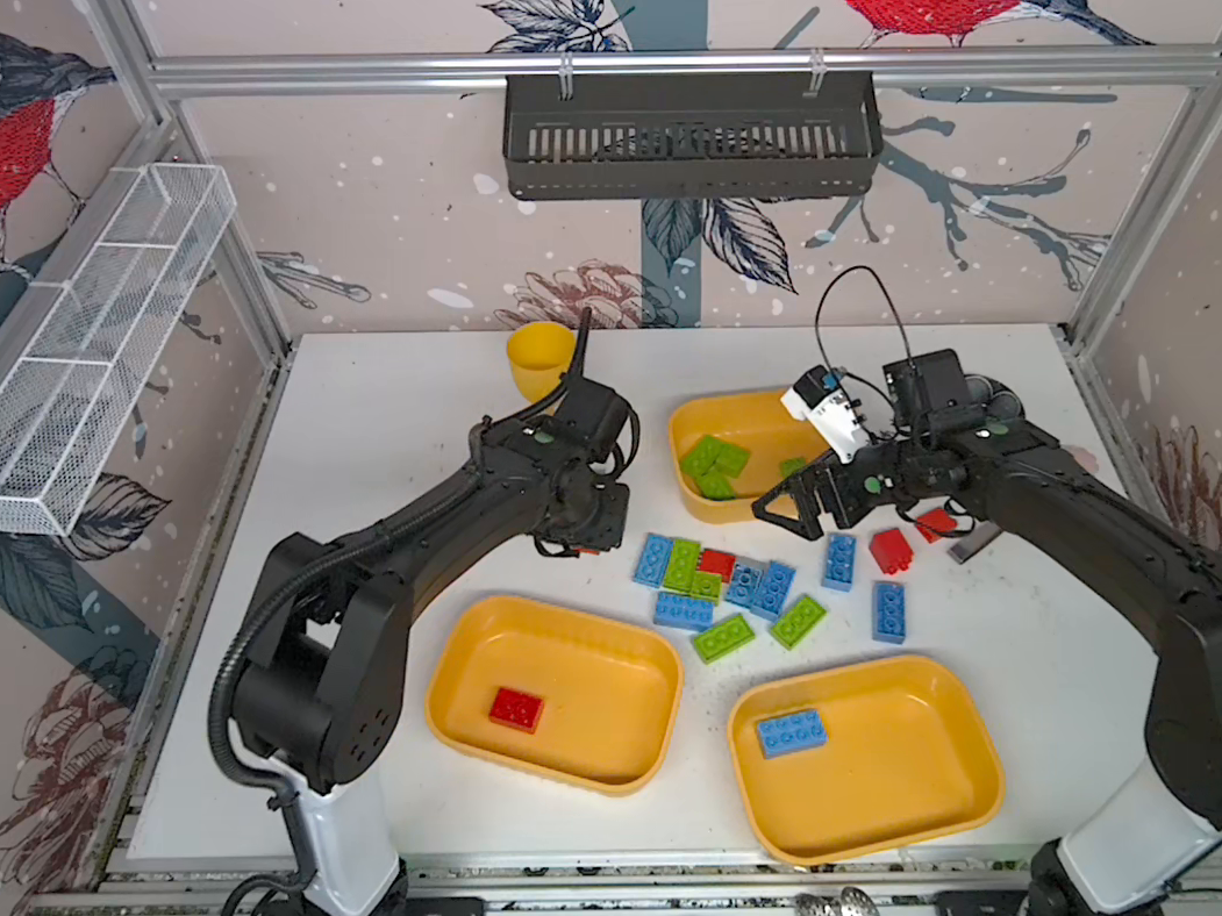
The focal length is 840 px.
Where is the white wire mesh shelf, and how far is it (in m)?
(23, 464), 0.712 m
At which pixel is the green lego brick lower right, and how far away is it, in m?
(801, 615), 0.950 m
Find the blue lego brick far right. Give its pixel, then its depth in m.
(888, 596), 0.956 m
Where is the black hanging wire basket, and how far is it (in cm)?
(587, 137), 110.3 cm
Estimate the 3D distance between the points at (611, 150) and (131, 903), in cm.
95.4
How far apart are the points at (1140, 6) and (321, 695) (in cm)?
104.8
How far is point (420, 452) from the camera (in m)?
1.127
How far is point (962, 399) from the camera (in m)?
0.724
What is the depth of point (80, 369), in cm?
78.7
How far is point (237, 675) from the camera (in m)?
0.507
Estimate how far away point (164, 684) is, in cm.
96.3
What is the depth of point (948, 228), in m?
1.173
